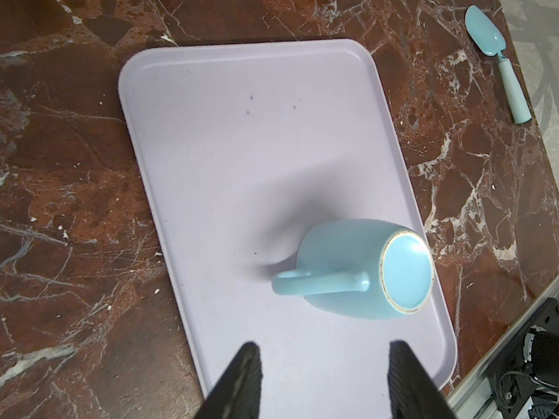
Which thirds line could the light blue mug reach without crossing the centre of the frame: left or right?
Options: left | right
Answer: right
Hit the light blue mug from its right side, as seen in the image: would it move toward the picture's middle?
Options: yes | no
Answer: yes
